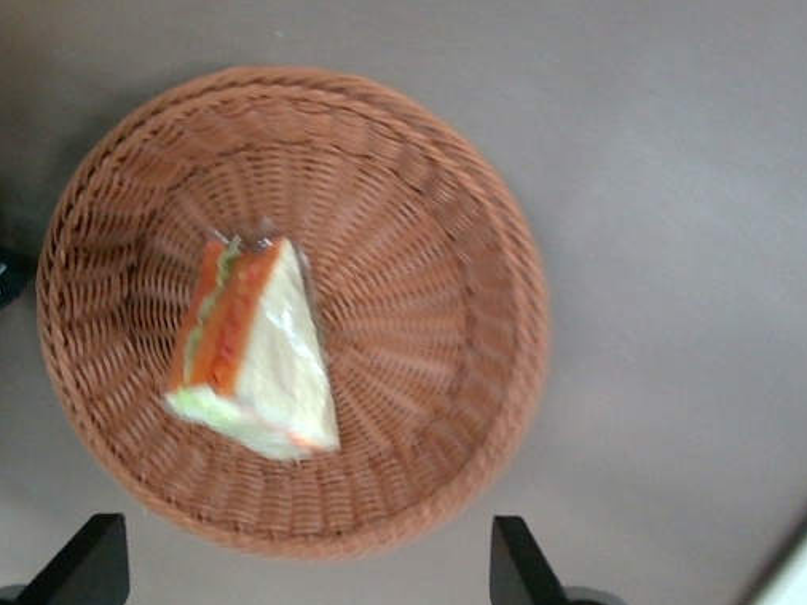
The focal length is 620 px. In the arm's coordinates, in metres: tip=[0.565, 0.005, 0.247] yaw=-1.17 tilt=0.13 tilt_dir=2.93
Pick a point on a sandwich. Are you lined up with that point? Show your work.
Sandwich: pixel (251, 380)
Going straight down, the gripper lands at: (365, 310)
Error right in the image: about -0.048 m
Error up in the image: about -0.008 m
Image right, in the arm's axes = (cos(yaw), sin(yaw)) = (cos(-1.17), sin(-1.17)) = (0.390, -0.921)
Image up, in the arm's axes = (-sin(yaw), cos(yaw)) = (0.921, 0.390)
Move = error right * image right + error up * image up = -0.048 * (0.390, -0.921) + (-0.008) * (0.921, 0.390) = (-0.026, 0.041) m
Target = tip + move = (0.565, 0.005) + (-0.026, 0.041) = (0.539, 0.046) m
Length of the move = sqrt((-0.026)^2 + 0.041^2) = 0.049 m
Lined up (within 0.02 m)? 0.049 >= 0.02, so no
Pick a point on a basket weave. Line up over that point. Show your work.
Basket weave: pixel (410, 230)
Going straight down, the gripper lands at: (365, 310)
Error right in the image: about 0.027 m
Error up in the image: about 0.049 m
Image right, in the arm's axes = (cos(yaw), sin(yaw)) = (cos(-1.17), sin(-1.17)) = (0.390, -0.921)
Image up, in the arm's axes = (-sin(yaw), cos(yaw)) = (0.921, 0.390)
Move = error right * image right + error up * image up = 0.027 * (0.390, -0.921) + 0.049 * (0.921, 0.390) = (0.056, -0.006) m
Target = tip + move = (0.565, 0.005) + (0.056, -0.006) = (0.621, -0.001) m
Length of the move = sqrt(0.056^2 + (-0.006)^2) = 0.056 m
Lined up already (within 0.02 m)? 0.056 >= 0.02, so no
